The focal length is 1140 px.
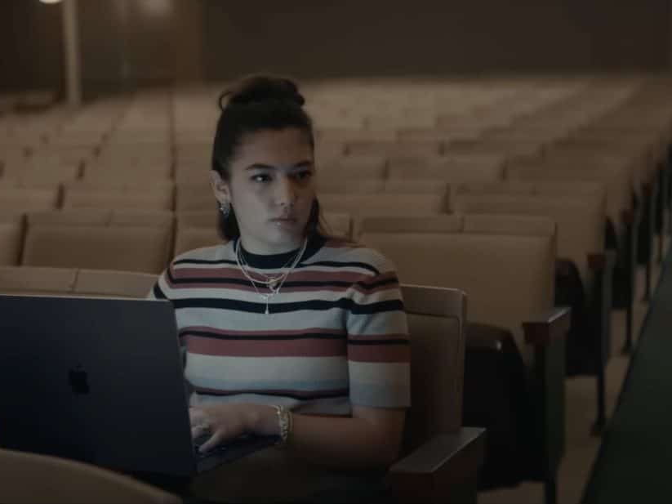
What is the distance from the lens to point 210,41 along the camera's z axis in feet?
65.0

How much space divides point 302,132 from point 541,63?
1740cm

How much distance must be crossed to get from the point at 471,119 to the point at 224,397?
7.72 m

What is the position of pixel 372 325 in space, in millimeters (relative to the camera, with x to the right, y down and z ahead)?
(56, 112, 1746)

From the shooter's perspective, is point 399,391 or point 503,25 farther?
point 503,25

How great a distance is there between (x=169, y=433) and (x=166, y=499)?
52 cm

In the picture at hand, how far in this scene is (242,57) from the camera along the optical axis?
1993 centimetres

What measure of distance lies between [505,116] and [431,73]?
32.2 feet

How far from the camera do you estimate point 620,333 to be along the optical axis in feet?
16.0

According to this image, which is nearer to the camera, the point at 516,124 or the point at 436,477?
the point at 436,477

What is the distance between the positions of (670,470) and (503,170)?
2201 mm

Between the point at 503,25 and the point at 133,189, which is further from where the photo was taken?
the point at 503,25

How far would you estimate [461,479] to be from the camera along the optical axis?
5.77 feet

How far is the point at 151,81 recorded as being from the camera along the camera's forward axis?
1632 cm

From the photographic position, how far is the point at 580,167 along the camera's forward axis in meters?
5.04

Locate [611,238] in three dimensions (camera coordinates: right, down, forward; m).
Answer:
(1.00, -0.05, 4.14)

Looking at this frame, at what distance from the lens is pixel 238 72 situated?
19715 millimetres

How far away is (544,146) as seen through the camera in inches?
237

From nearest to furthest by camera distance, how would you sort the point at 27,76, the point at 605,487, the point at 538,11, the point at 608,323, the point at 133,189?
the point at 605,487, the point at 608,323, the point at 133,189, the point at 27,76, the point at 538,11

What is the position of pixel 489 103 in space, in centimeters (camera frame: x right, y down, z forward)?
(165, -160, 1230)

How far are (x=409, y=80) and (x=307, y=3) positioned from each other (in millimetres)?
2282

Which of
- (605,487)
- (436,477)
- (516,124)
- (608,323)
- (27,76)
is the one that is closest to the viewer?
(436,477)

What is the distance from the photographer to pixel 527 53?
61.4 ft
